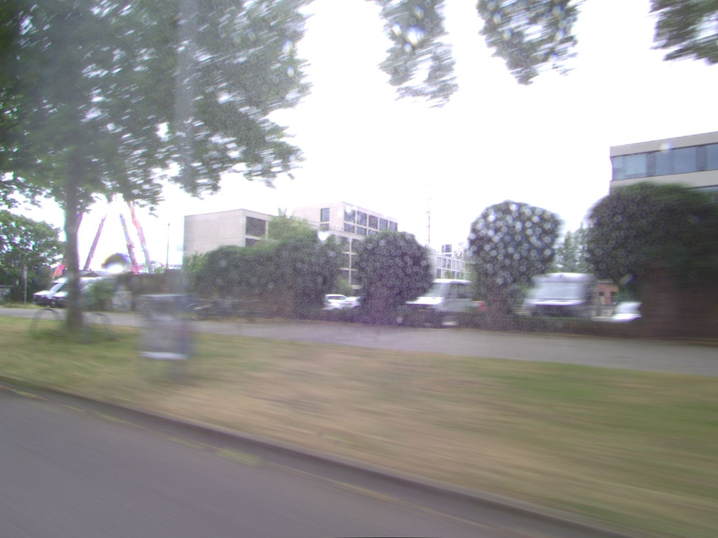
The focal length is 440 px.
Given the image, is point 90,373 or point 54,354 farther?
point 54,354

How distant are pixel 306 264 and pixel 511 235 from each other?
944 centimetres

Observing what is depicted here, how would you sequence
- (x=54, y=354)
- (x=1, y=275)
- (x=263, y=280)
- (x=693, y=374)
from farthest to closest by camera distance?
1. (x=1, y=275)
2. (x=263, y=280)
3. (x=54, y=354)
4. (x=693, y=374)

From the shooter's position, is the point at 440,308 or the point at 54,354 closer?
the point at 54,354

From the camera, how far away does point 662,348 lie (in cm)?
1038

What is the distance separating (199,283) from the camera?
24.1 metres

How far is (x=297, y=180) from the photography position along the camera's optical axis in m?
15.8

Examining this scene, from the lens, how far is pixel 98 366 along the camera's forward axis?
25.0ft

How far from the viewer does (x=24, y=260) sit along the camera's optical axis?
46.5m

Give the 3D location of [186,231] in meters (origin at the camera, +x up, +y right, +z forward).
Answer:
(0.53, -2.52, 6.65)

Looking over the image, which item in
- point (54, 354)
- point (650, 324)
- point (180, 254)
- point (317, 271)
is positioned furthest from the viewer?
point (317, 271)

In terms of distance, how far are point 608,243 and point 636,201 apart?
1.38m

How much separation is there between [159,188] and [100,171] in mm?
2277

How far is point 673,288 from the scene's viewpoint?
11857 mm

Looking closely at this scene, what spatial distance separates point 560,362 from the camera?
26.7 feet

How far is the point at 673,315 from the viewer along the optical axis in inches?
465

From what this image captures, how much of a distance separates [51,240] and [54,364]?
153 ft

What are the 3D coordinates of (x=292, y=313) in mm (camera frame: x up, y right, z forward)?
(-1912, -2936, 19866)

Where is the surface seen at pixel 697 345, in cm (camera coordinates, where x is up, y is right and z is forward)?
(-193, 888, 1101)

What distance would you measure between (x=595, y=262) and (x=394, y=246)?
280 inches

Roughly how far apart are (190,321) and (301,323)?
1149 cm

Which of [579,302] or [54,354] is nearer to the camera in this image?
[54,354]

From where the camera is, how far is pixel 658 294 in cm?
1203
